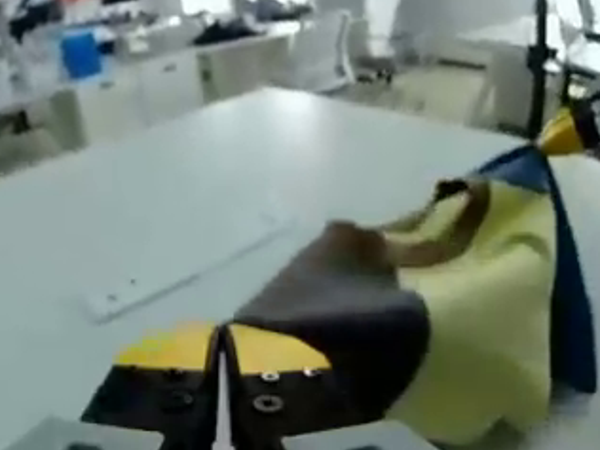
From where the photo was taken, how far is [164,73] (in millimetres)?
2160

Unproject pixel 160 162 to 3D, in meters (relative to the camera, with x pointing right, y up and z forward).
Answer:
(-0.268, 0.119, 0.738)

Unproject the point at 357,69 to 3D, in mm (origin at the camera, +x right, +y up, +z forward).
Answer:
(552, 1348, 3378)

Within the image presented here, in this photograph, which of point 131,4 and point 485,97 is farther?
point 131,4

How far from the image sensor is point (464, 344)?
0.507 feet

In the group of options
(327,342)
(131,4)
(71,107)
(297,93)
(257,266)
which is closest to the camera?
(327,342)

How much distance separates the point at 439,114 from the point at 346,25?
3.579ft

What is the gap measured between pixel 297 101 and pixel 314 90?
58.50 inches

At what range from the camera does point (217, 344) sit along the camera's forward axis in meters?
0.106

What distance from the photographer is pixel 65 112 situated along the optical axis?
2118 millimetres

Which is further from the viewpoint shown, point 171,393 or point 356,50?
point 356,50

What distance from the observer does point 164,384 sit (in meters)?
0.083

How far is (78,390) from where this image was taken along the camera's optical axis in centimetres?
30.0

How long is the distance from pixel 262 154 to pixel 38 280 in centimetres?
44.5

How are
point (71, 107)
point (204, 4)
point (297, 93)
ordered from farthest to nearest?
point (204, 4), point (71, 107), point (297, 93)

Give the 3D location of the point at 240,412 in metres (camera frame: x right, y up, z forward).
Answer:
(-0.010, -0.039, 0.077)

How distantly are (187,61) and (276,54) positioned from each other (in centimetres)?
83.4

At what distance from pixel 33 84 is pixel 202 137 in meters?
1.626

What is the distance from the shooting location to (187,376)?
0.087m

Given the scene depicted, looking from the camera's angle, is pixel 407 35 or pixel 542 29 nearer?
pixel 542 29

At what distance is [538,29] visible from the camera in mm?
748

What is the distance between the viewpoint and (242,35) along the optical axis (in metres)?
2.549

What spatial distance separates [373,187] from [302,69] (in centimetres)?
209.4
